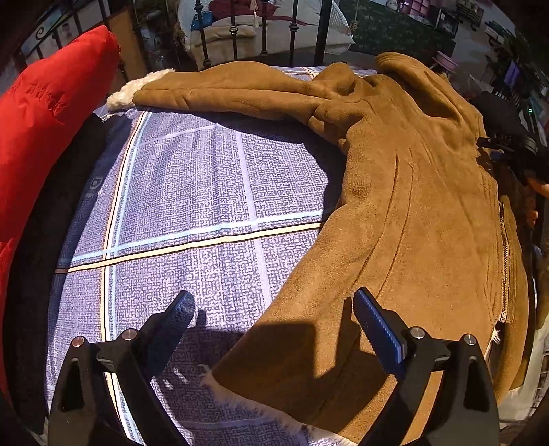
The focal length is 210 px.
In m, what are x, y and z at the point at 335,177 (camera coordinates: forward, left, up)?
(0.208, -0.064, 0.056)

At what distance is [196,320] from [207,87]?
0.920 ft

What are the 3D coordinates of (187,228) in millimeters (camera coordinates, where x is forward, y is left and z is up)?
(176, 77, 2)

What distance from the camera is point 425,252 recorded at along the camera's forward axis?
0.431 ft

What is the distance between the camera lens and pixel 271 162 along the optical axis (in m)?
0.213

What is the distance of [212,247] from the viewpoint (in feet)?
0.552

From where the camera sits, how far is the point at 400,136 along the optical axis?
18.3 centimetres

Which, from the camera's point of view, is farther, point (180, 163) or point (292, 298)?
point (180, 163)

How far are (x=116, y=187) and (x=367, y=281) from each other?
276 mm

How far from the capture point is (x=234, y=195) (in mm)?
194

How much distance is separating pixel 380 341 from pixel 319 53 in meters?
0.955

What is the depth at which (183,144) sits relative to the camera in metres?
0.224

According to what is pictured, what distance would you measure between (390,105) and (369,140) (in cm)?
15.0

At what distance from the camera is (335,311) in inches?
4.50

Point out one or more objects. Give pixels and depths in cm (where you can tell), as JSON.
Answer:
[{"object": "checked bedsheet", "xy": [192, 192], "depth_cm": 19.5}, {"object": "fleece cuff", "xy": [127, 90], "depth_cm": 24.9}, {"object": "red puffer garment", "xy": [44, 124]}, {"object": "tan suede coat", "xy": [404, 212], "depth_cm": 13.8}]

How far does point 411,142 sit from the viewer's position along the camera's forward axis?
0.610ft

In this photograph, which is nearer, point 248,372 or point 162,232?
point 248,372

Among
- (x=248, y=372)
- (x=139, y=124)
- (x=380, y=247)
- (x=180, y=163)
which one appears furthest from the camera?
(x=139, y=124)
